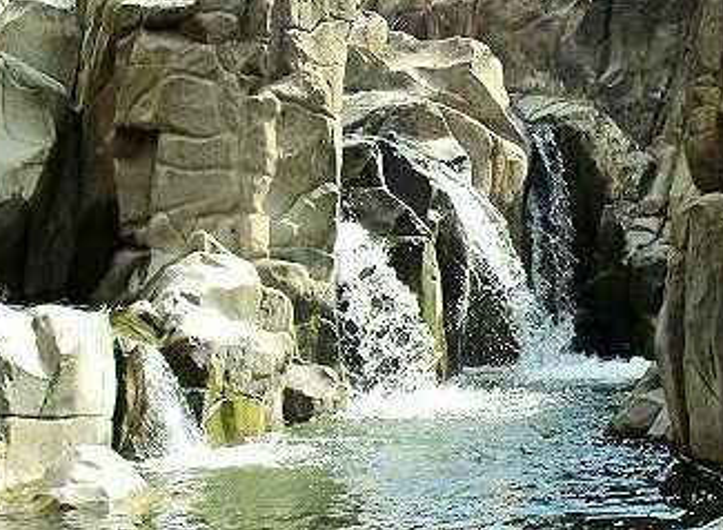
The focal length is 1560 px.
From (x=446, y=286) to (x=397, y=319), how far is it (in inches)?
85.5

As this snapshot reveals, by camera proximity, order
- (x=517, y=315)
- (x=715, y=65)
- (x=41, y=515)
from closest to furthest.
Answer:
(x=41, y=515) < (x=715, y=65) < (x=517, y=315)

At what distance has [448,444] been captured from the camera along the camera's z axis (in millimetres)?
18043

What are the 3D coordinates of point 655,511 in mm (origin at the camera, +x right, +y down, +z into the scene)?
(2437, 2041, 12944)

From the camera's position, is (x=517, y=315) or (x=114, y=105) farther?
(x=517, y=315)

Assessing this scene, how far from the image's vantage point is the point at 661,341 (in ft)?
55.2

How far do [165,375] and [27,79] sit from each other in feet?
24.4

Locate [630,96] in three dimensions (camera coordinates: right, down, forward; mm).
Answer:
(6068, -3787, 35243)

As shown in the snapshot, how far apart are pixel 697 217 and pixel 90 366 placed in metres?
6.49

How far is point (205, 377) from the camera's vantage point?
1843cm

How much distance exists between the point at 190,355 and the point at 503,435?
387cm

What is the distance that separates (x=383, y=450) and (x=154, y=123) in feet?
23.4

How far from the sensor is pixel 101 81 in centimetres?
2335

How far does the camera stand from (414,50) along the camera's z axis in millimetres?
35190

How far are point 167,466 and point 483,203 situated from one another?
13780mm

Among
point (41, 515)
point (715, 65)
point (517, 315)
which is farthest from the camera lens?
point (517, 315)

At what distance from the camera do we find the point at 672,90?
34.4m

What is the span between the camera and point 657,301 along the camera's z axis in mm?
28661

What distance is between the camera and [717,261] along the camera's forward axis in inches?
604

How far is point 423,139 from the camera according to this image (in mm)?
30683

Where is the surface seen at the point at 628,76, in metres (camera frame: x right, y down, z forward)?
(6.02, -4.24, 35.25)

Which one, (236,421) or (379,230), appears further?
(379,230)

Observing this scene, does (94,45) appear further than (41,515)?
Yes
